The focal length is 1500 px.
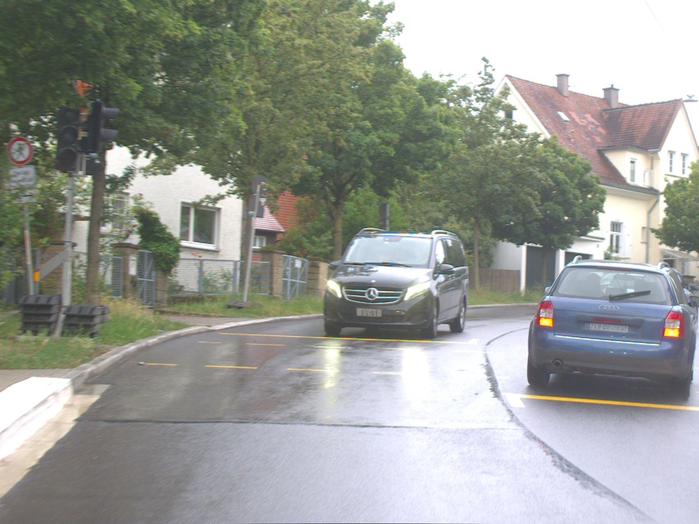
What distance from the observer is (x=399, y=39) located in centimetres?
3680

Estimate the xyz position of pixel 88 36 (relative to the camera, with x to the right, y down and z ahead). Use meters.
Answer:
(-2.67, -2.29, 15.26)

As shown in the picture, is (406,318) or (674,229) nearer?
(406,318)

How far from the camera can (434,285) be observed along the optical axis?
2502 cm

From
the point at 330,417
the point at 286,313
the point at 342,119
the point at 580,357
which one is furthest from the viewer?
the point at 342,119

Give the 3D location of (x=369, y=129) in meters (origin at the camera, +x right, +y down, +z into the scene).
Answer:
(0.49, -3.28, 37.27)

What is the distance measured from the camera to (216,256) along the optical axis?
143 feet

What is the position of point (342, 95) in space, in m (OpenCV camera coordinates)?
(-0.15, -3.68, 33.20)

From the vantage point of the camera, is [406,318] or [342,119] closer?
[406,318]

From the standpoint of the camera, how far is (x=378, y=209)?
166 feet

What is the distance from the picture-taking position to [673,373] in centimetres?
1477

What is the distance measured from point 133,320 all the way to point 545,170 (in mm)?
29871

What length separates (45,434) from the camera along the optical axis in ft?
36.1

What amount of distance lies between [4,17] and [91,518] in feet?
27.0

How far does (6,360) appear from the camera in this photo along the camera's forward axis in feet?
49.3

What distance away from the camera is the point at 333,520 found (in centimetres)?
810

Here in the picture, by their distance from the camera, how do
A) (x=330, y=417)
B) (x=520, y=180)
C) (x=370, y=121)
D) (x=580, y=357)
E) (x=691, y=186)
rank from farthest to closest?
(x=691, y=186), (x=520, y=180), (x=370, y=121), (x=580, y=357), (x=330, y=417)

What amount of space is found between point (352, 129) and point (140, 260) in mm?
5875

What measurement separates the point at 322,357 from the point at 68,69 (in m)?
4.93

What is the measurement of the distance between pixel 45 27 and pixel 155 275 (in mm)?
21623

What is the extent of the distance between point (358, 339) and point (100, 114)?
6.01m

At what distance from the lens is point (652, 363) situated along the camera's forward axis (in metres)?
14.8

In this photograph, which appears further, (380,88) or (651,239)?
(651,239)
